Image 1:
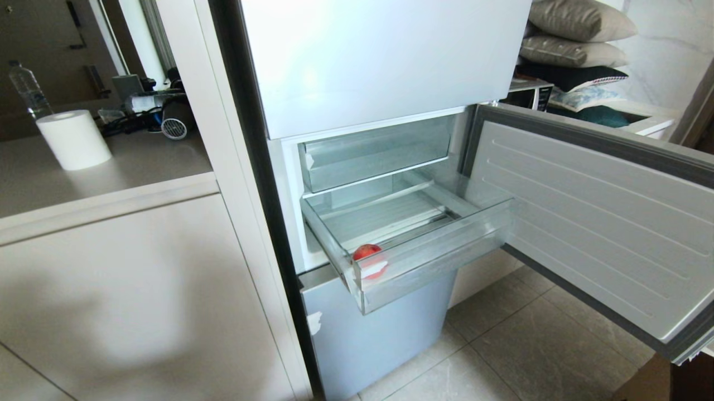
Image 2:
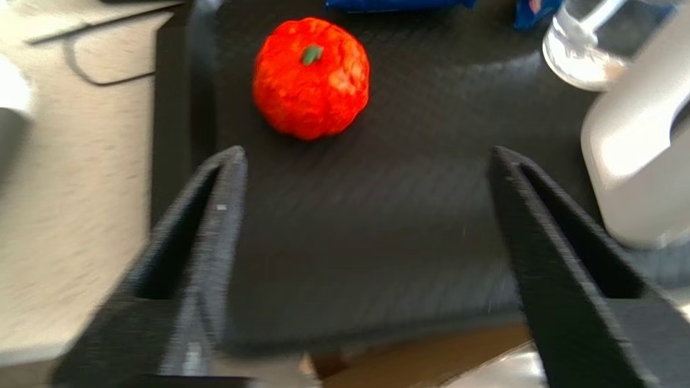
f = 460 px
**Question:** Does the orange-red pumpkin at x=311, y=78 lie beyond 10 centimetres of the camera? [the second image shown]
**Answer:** Yes.

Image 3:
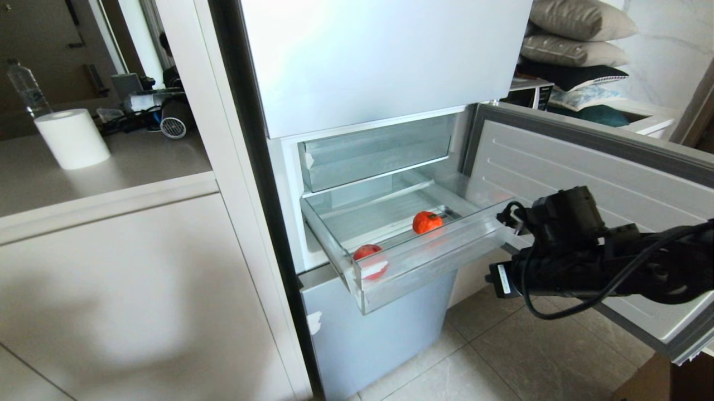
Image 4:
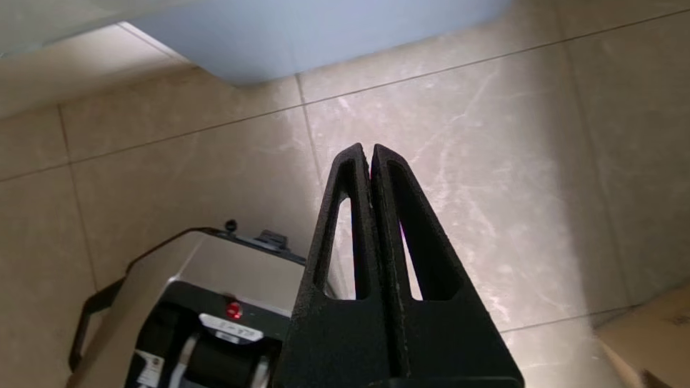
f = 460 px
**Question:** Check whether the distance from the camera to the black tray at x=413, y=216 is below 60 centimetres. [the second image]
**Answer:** Yes.

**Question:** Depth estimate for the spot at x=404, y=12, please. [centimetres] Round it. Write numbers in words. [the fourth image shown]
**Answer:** Eighty centimetres.

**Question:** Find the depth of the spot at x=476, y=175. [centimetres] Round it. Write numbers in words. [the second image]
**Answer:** Thirty-one centimetres.

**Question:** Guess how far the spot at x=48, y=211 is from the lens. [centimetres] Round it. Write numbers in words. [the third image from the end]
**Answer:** Thirty-one centimetres.

